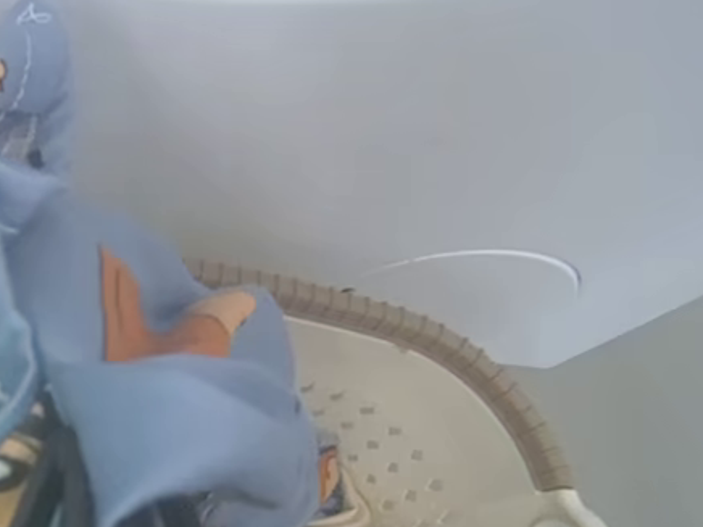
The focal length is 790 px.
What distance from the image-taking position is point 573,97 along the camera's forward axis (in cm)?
25.2

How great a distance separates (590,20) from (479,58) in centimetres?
2.6

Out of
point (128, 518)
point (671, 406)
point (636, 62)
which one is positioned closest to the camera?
point (128, 518)

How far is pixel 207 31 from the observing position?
0.205 meters

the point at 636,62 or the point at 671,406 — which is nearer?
the point at 636,62

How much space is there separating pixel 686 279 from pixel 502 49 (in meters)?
0.186

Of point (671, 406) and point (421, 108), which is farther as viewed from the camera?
point (671, 406)

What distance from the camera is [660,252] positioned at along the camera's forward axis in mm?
348

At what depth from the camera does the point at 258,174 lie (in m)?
0.261

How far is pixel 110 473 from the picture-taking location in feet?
0.265

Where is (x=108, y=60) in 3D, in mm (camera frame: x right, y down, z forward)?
(-62, -54, 206)

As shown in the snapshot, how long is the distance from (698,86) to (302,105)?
10.9 cm

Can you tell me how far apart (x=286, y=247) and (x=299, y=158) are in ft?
0.177

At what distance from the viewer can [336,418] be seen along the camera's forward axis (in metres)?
0.321

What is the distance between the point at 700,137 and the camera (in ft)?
0.917

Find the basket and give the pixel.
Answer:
(563, 500)

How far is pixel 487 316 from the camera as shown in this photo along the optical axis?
1.256ft

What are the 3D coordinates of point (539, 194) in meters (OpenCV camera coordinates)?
(0.060, -0.022, 0.297)
